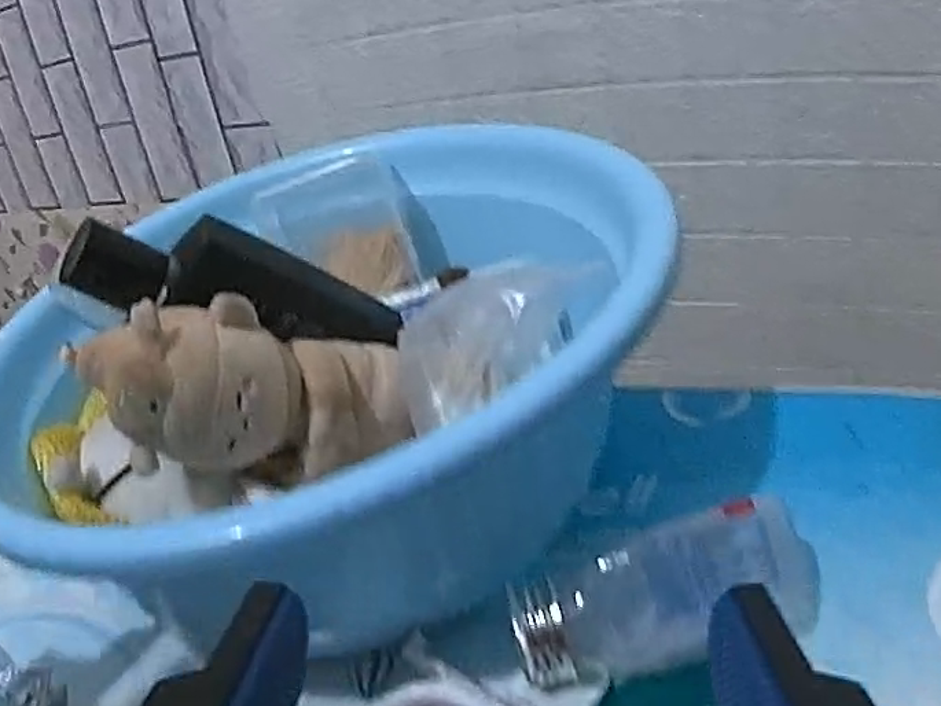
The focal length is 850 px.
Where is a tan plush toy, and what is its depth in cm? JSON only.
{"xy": [209, 389], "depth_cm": 22.7}
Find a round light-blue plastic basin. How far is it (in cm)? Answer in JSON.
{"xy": [422, 551], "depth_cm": 21.3}
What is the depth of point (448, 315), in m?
0.24
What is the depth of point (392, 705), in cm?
22.2
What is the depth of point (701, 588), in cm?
21.4
